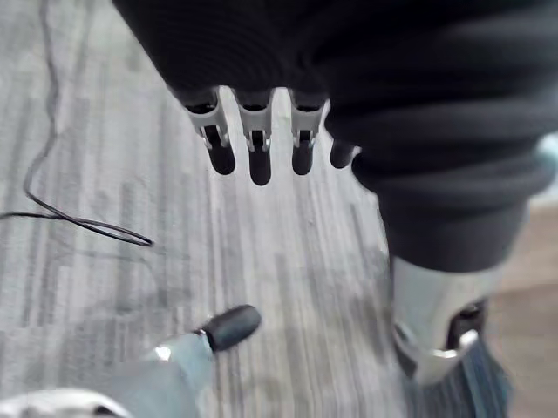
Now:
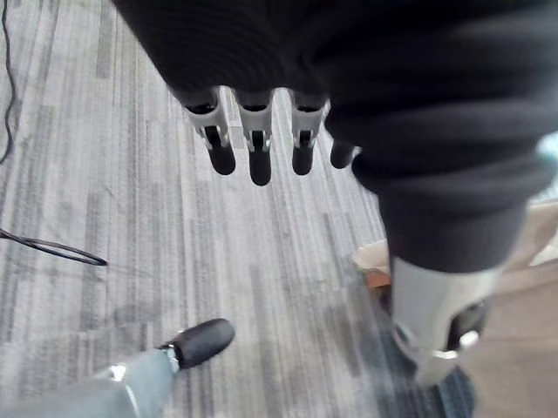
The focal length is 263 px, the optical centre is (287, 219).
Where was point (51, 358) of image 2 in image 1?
[89, 339]
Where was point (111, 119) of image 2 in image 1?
[141, 111]
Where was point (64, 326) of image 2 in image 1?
[102, 309]
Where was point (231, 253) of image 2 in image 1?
[257, 242]
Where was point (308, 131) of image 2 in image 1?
on the gripper
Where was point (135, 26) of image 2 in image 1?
on the gripper
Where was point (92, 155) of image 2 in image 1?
[125, 146]
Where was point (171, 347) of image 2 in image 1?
[202, 331]
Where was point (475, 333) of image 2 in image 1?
on the gripper
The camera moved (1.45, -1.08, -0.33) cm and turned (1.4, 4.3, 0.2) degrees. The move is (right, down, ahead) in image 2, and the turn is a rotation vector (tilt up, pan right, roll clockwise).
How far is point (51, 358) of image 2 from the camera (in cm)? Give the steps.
Same point in image 1: (89, 339)
Lens distortion: small
Corrected for the turn = (89, 339) rotated by (-1.4, -4.3, -0.2) degrees = (54, 356)
Parallax in x = 54 - 51 = 3 px, too small to triangulate
Estimated depth ≈ 45.9 cm
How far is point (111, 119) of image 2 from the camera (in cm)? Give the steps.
Same point in image 1: (141, 111)
Lens distortion: small
Corrected for the turn = (141, 111) rotated by (-1.4, -4.3, -0.2) degrees = (115, 114)
Parallax in y = 114 - 119 = -5 px, too small to triangulate
Estimated depth ≈ 66.2 cm
